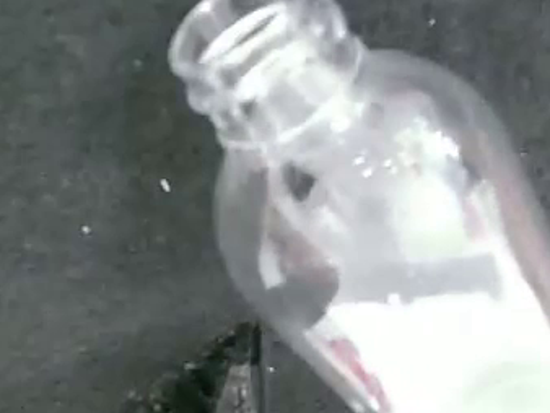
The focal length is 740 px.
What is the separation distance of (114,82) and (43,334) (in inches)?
1.87

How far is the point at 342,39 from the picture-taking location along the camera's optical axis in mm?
108

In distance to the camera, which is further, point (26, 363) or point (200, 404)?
point (26, 363)

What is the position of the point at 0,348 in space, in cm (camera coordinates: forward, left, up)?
(12.6, 4.6, -2.4)

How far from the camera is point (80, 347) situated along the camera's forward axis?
13.1 cm

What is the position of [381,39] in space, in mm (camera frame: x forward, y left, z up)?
(114, -16, 26)

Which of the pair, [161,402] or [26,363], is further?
[26,363]

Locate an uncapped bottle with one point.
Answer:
(410,324)

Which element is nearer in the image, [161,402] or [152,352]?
[161,402]

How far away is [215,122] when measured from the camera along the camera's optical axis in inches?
4.36

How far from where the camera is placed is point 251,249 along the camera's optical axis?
119 millimetres

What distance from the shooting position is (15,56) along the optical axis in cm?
10.0

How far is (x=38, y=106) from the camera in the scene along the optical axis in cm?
10.4

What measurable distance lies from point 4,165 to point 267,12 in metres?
0.043

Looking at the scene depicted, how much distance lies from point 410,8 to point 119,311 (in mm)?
70

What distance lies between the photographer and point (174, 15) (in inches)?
4.06

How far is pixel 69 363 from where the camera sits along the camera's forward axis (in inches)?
5.23
